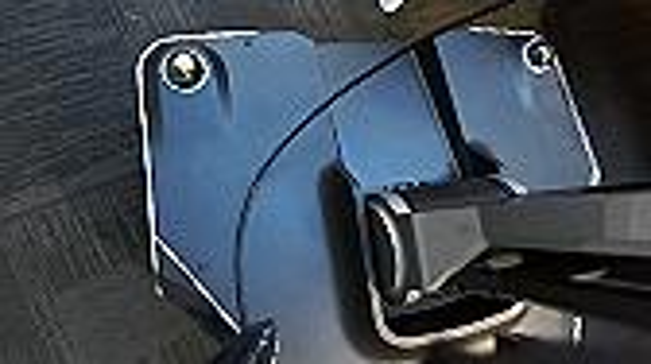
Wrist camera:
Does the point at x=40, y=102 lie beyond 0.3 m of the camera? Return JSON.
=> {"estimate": true}
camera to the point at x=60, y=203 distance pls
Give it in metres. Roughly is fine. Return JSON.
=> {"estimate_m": 0.61}
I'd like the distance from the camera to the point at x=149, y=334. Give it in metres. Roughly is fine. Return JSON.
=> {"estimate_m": 0.63}
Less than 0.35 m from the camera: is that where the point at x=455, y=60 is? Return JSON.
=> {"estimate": false}
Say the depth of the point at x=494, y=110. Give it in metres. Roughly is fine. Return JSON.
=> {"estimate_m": 0.53}
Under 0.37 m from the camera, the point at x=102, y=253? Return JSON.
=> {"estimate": false}
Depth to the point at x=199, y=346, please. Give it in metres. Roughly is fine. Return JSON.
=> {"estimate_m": 0.65}
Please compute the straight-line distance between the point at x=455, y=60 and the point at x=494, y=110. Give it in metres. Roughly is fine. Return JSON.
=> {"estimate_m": 0.10}
